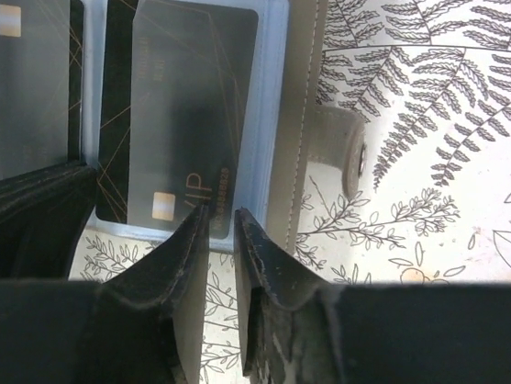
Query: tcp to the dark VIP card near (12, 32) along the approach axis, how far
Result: approximately 2.1in
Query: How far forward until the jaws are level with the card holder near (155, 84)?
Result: approximately 1.4in
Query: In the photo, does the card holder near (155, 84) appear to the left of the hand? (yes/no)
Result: yes
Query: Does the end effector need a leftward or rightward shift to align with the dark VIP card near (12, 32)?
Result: left
